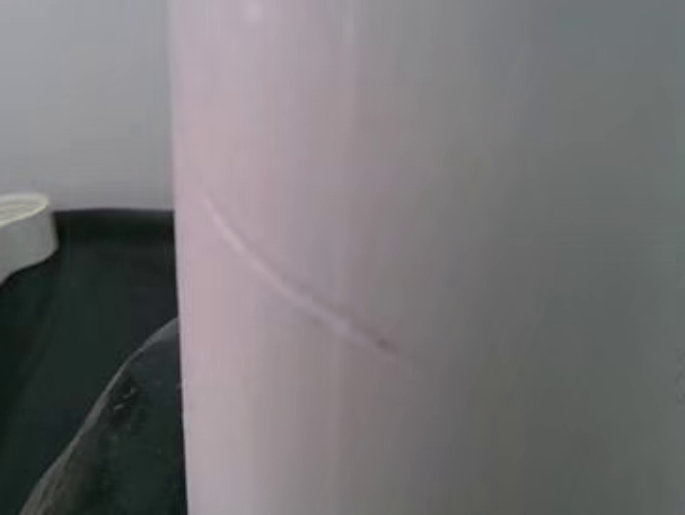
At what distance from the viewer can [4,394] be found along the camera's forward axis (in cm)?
35.5

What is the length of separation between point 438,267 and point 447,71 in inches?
0.52

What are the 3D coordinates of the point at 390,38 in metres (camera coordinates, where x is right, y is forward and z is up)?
(0.003, 0.049, 0.014)

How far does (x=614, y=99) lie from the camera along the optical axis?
5.0 cm

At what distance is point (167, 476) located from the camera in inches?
2.40

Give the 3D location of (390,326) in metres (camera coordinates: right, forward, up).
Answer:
(0.003, 0.054, -0.005)

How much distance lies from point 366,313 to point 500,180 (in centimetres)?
1.3

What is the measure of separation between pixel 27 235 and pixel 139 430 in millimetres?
462

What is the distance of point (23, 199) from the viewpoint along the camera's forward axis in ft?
1.73

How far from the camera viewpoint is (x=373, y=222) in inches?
2.06

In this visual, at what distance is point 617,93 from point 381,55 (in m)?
0.02

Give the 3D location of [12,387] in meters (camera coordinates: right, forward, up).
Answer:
(-0.159, 0.363, -0.062)

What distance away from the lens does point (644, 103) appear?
2.00 inches

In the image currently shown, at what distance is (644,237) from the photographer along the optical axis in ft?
0.18

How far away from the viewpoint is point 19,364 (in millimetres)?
383

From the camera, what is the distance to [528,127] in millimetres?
50
